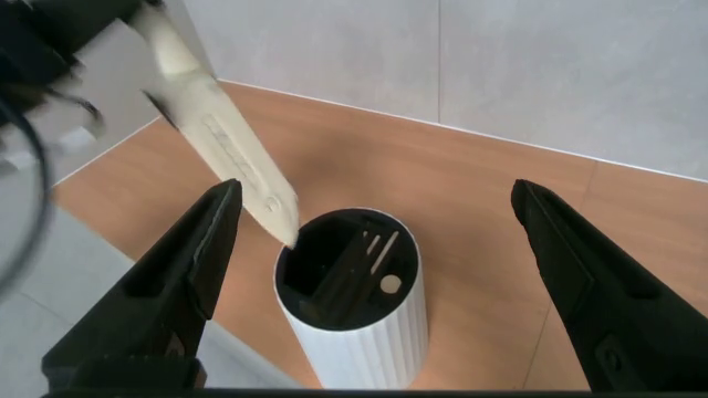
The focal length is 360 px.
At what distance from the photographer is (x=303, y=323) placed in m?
0.32

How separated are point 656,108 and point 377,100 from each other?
0.54 meters

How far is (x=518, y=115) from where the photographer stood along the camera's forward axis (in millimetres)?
717

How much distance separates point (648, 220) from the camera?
1.900ft

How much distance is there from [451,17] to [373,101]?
0.29 m

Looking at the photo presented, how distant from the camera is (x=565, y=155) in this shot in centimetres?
70.7

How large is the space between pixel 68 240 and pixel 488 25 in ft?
3.78

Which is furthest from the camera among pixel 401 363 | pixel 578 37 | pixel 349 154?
pixel 349 154

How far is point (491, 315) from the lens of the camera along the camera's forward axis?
0.51 m

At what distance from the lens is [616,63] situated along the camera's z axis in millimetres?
568

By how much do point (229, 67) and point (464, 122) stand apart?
2.503 feet

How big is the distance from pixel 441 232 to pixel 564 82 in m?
0.34

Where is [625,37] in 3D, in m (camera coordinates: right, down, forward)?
(0.412, -0.242, 0.539)

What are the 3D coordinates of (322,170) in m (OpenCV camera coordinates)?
(-0.064, -0.059, 0.795)

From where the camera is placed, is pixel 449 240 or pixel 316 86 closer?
pixel 449 240

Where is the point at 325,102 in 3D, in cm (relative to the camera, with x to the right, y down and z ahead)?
(-7.1, -26.5, 100.4)

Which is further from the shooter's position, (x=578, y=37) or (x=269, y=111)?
(x=269, y=111)

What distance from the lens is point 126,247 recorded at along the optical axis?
725 millimetres

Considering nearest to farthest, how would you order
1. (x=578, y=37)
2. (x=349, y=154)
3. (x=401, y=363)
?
(x=401, y=363), (x=578, y=37), (x=349, y=154)

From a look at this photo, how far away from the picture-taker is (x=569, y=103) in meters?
0.65

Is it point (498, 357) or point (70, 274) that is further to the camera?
point (70, 274)

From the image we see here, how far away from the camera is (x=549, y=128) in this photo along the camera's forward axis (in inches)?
27.54

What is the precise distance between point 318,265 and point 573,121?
1.878 ft
